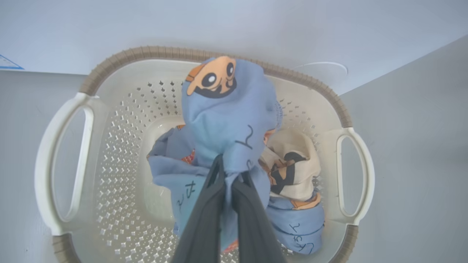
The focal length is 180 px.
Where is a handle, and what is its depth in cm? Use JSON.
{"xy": [56, 222], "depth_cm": 12.2}
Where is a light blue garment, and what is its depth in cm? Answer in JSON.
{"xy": [298, 224], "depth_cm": 18.3}
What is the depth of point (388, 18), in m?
0.148
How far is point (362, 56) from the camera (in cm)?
20.9
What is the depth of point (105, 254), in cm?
15.2
